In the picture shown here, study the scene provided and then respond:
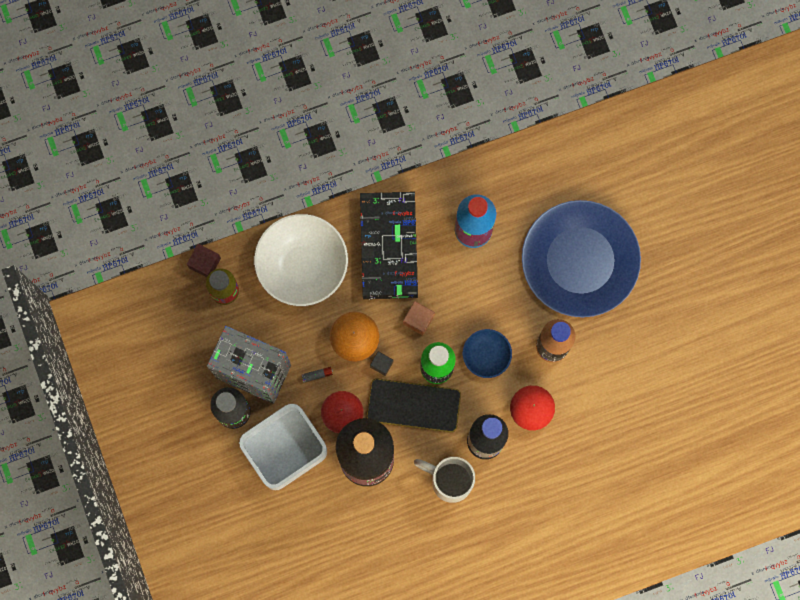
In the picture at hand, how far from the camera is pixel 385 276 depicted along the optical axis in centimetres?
313.8

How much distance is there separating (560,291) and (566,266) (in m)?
0.044

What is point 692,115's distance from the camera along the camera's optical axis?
126.89 inches

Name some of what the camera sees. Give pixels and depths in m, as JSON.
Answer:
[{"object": "bottle", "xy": [230, 408], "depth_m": 2.997}, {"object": "plate", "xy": [581, 258], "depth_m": 3.179}]

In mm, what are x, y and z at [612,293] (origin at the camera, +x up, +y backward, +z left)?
(11, -3161, -349)

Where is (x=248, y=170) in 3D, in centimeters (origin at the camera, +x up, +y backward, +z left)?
(27.9, -414.4, 32.6)

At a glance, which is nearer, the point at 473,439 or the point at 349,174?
the point at 473,439

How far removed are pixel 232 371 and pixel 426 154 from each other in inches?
50.47

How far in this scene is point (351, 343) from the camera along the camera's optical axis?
10.127ft

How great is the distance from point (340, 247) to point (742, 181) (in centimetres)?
67.9

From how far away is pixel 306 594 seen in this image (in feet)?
10.150

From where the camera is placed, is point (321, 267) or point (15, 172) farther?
point (15, 172)

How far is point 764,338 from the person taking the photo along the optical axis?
3.162 metres

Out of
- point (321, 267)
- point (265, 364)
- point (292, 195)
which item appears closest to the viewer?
point (265, 364)

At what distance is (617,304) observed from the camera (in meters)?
3.152

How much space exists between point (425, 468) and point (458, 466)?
0.199 ft

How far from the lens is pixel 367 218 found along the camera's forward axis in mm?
3154

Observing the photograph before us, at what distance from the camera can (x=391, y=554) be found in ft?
10.184
